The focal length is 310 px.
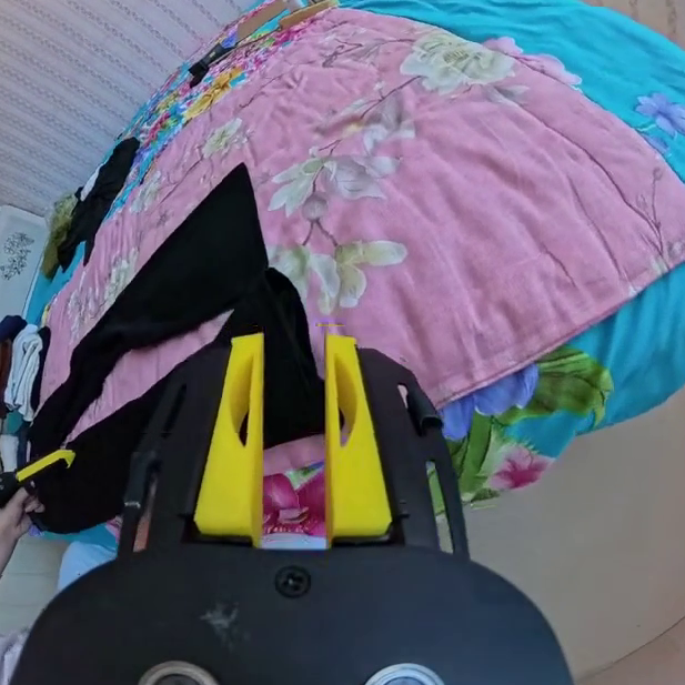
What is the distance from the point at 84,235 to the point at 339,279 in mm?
1025

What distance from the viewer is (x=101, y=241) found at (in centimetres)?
60.3

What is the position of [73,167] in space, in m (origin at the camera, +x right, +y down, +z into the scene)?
(-1.486, -1.011, 1.160)

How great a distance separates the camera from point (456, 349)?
175 millimetres

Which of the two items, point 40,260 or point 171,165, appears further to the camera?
point 40,260

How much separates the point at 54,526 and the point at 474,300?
91.0 cm

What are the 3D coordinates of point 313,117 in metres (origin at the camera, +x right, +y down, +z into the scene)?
(-0.028, -0.282, 0.329)

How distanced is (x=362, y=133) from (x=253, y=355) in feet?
0.920

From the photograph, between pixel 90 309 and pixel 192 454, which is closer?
pixel 192 454

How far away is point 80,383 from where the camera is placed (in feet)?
1.469

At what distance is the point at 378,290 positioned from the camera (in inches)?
8.35

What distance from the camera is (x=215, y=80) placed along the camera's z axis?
1.956 ft

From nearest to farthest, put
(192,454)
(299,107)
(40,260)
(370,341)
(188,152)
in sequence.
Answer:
1. (192,454)
2. (370,341)
3. (299,107)
4. (188,152)
5. (40,260)

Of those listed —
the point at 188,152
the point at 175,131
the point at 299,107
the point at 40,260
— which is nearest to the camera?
the point at 299,107

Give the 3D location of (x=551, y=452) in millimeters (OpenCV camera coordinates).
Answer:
(139, 71, 175)

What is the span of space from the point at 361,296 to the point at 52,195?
217.4 cm

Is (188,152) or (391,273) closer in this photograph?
(391,273)

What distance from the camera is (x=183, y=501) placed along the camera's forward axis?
57 mm

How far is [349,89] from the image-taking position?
315 millimetres

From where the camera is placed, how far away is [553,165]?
6.74 inches

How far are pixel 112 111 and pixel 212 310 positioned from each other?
1706 mm

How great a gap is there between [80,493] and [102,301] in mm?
387

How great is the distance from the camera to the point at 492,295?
0.172 meters
